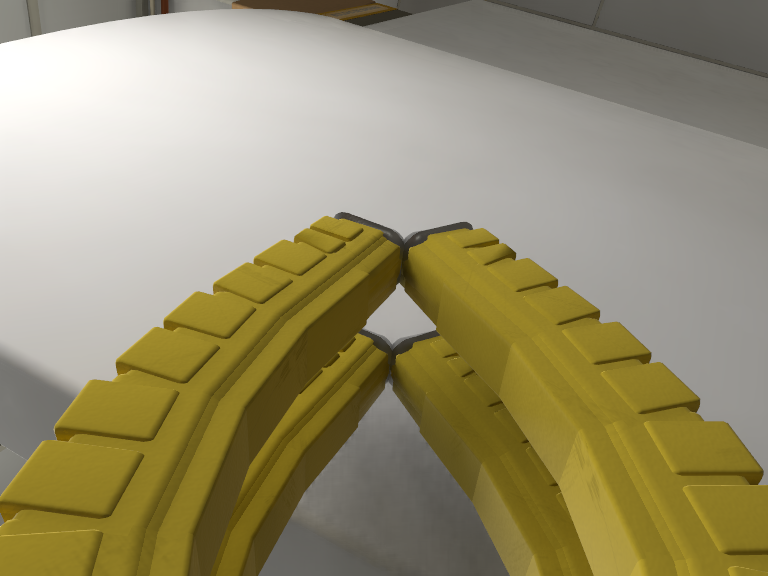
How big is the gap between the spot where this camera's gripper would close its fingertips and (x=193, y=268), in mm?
90

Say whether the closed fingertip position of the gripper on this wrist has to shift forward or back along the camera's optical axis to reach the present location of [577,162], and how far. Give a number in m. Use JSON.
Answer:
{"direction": "forward", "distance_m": 0.177}

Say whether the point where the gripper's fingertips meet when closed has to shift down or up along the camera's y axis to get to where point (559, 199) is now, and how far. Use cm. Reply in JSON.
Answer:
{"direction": "up", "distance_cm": 4.6}

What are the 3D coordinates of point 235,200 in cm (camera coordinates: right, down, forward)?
(-5.9, -3.5, 23.8)

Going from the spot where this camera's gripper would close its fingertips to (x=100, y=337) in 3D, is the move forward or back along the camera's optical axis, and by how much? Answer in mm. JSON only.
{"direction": "forward", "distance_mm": 31}

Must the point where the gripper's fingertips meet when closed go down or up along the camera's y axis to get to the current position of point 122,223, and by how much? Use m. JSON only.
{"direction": "up", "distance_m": 0.028}

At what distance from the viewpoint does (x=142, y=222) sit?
0.219m

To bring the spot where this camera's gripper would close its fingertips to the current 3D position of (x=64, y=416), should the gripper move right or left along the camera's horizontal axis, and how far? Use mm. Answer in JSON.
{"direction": "left", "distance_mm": 45}

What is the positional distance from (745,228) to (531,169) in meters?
0.107

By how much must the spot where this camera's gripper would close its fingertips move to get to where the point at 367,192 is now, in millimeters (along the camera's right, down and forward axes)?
(-10, -45, 110)

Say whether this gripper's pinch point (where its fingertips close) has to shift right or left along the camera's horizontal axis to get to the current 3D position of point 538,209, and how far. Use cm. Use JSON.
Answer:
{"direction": "right", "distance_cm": 6.7}

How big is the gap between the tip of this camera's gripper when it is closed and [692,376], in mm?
114

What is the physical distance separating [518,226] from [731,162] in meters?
0.225

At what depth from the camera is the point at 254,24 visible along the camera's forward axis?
44.5cm

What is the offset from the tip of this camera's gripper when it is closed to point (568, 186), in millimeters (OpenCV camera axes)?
(88, -54, 147)

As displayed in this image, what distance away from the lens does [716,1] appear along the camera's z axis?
3.421ft

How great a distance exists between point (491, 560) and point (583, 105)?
15.50 inches

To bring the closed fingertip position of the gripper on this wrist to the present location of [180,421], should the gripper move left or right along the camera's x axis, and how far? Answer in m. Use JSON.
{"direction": "left", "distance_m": 0.030}

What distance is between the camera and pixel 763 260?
0.872ft

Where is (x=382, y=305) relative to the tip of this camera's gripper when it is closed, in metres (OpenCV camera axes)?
(-0.003, 0.002, 0.056)
